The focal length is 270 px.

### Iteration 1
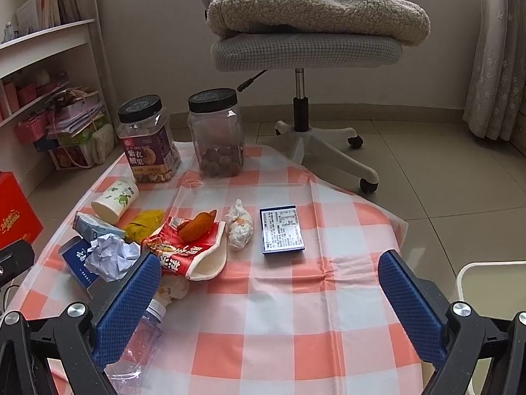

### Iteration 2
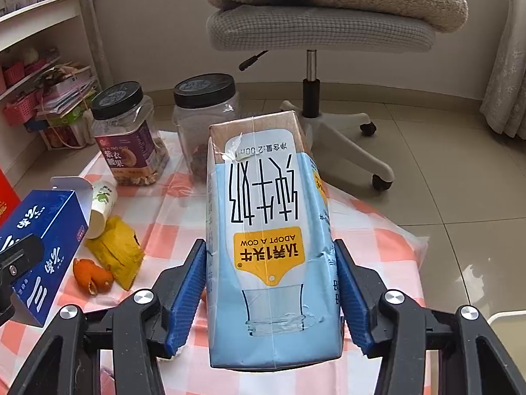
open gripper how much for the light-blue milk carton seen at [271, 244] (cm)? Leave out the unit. 5.1
